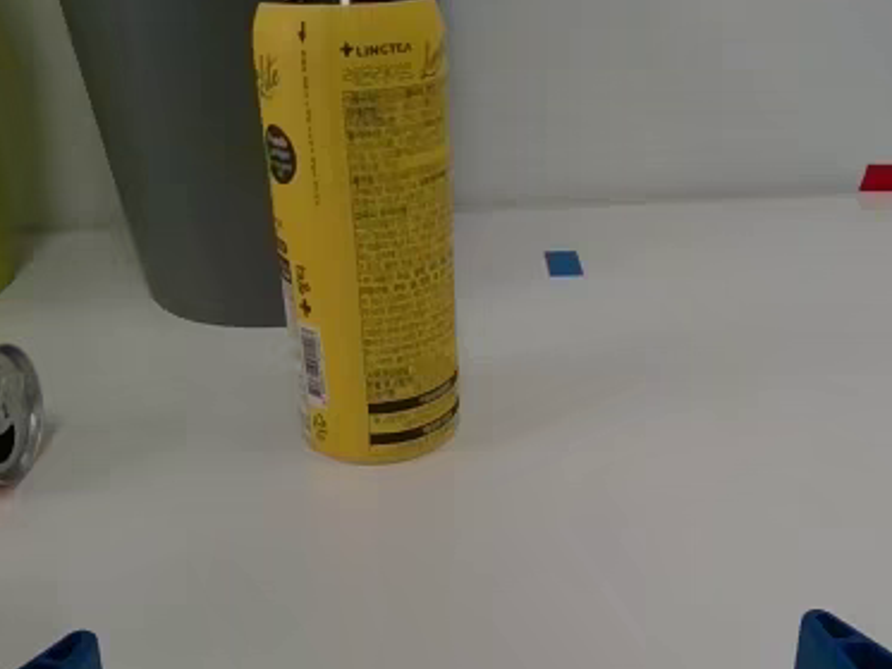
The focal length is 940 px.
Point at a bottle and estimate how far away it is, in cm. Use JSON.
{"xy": [347, 65], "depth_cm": 28.4}
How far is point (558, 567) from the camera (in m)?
0.30
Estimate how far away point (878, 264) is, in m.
0.52
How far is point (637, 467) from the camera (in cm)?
35.0
